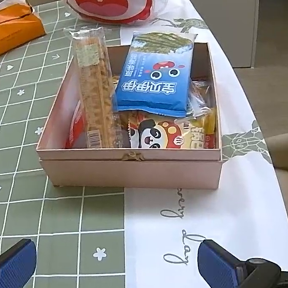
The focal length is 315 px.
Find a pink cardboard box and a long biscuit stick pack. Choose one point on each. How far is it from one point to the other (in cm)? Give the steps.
Pink cardboard box: at (133, 172), depth ≈ 33.8 cm
Long biscuit stick pack: at (95, 87), depth ≈ 34.8 cm
Difference across the image ≈ 10.4 cm
Depth difference = 34.8 − 33.8 = 1.0 cm
Distance = √(difference across the image² + depth difference²) = √(10.4² + 1.0²) = 10.4 cm
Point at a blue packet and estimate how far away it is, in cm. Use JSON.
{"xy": [155, 77], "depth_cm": 37.0}
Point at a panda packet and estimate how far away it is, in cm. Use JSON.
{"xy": [152, 134], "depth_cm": 35.2}
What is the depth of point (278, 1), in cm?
200.0
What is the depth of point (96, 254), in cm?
32.3
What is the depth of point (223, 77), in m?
0.440
